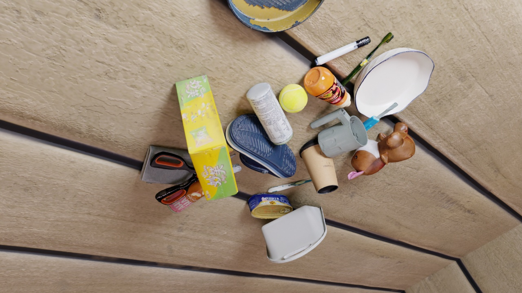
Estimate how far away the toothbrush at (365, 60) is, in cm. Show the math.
Edges: (392, 33), (341, 84)
Physical size across the view ≈ 16.9 cm
Size in the image = sqrt((392 - 341)^2 + (84 - 33)^2) = 72 px
Focal length ≈ 370 px
Distance from the camera = focal length * physical size / size in the image = 370 * 16.9 / 72 = 86.8 cm
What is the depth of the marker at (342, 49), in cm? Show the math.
Edges: (314, 63), (370, 39)
Physical size across the view ≈ 13.4 cm
Size in the image = sqrt((370 - 314)^2 + (63 - 39)^2) = 61 px
Distance from the camera = focal length * physical size / size in the image = 370 * 13.4 / 61 = 81.3 cm
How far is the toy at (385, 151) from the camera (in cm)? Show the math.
Edges: (347, 174), (415, 145)
Physical size across the view ≈ 21.3 cm
Size in the image = sqrt((415 - 347)^2 + (174 - 145)^2) = 74 px
Distance from the camera = focal length * physical size / size in the image = 370 * 21.3 / 74 = 106.5 cm
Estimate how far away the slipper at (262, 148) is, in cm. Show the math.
Edges: (231, 121), (289, 177)
Physical size across the view ≈ 20.1 cm
Size in the image = sqrt((289 - 231)^2 + (177 - 121)^2) = 81 px
Distance from the camera = focal length * physical size / size in the image = 370 * 20.1 / 81 = 91.8 cm
